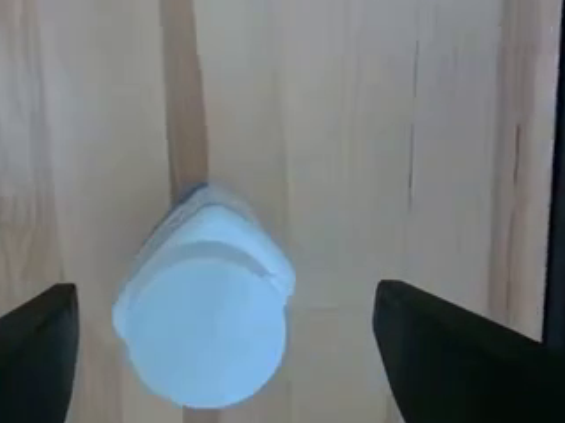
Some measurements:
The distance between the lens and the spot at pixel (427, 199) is 227 mm.
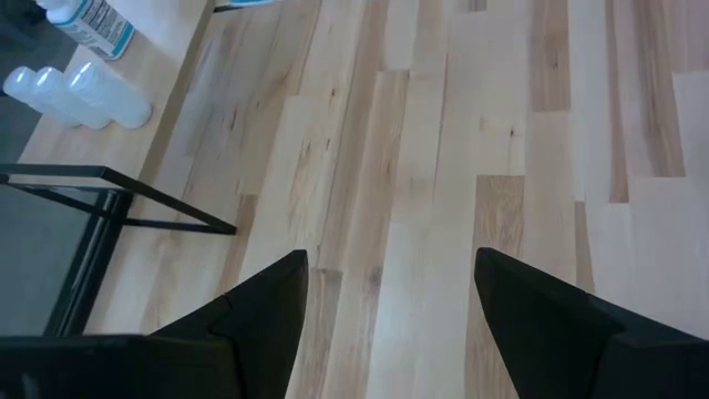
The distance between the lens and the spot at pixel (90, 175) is 297 mm.
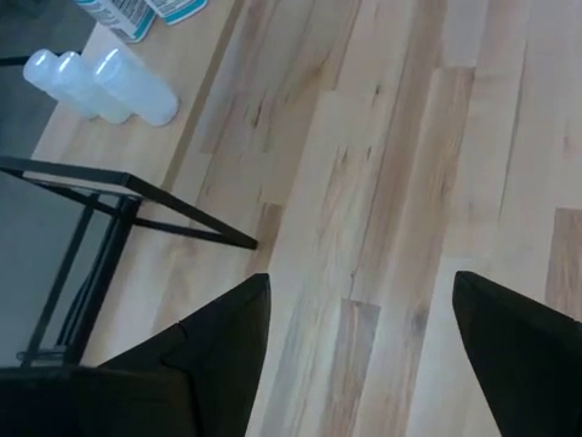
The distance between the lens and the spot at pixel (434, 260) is 349 mm.
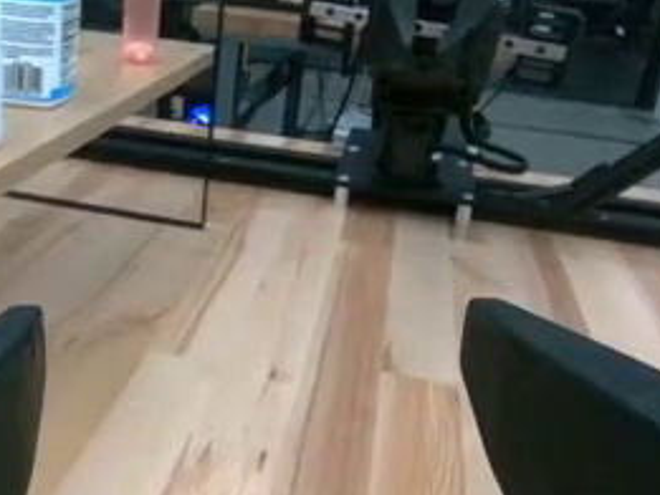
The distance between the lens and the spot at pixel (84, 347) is 461 mm.
